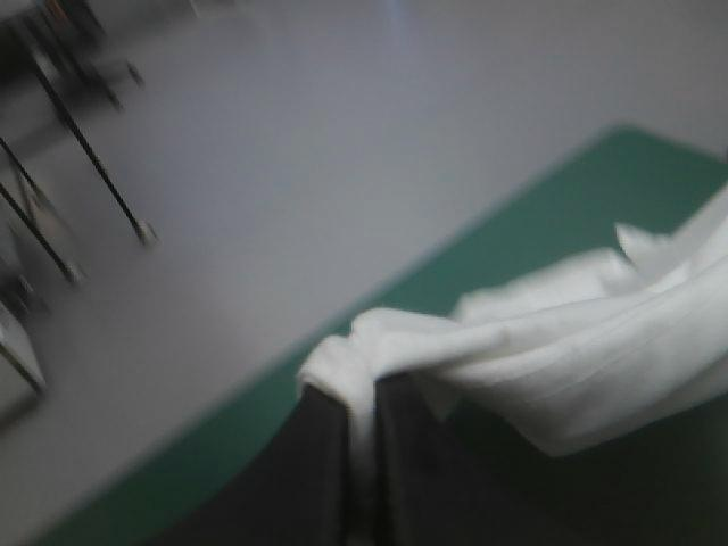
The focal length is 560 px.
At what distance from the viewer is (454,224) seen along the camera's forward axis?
2179mm

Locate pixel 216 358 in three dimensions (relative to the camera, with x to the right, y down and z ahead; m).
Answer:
(-0.504, 0.403, 1.994)

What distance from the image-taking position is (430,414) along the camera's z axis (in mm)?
90

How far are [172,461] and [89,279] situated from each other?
2.123 meters

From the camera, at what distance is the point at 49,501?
5.725ft

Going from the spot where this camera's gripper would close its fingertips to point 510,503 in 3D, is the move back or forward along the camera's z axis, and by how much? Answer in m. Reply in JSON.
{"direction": "back", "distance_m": 0.053}

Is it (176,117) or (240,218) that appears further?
(176,117)

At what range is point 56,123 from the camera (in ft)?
12.915

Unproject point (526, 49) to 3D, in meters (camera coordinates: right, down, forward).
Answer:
(0.917, -1.078, 3.118)

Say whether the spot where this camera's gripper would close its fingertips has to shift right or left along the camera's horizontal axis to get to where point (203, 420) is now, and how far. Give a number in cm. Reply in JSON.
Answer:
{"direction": "left", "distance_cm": 20.6}

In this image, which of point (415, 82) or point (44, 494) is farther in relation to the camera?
point (415, 82)

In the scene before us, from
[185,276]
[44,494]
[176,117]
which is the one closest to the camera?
[44,494]

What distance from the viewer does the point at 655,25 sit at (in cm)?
297.7

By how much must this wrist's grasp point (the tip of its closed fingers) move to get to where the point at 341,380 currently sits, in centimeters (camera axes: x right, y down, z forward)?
(-0.5, -0.7, -1.9)

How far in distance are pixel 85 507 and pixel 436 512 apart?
2.529 feet

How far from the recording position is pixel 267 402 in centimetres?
73.1

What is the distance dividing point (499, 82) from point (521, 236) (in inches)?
90.44

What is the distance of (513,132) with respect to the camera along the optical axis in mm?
2549

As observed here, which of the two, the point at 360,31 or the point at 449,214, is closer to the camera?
the point at 449,214

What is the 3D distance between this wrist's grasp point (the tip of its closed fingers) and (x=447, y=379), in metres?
0.018

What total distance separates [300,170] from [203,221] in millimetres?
531

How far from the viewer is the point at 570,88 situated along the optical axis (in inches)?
106.43

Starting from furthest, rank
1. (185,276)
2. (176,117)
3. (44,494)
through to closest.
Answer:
1. (176,117)
2. (185,276)
3. (44,494)

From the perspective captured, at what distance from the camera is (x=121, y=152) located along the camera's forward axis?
11.281ft

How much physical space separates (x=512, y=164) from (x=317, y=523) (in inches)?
95.62

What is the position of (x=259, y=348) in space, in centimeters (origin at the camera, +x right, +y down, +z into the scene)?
(-34.9, 36.4, 197.3)

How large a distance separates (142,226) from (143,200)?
280mm
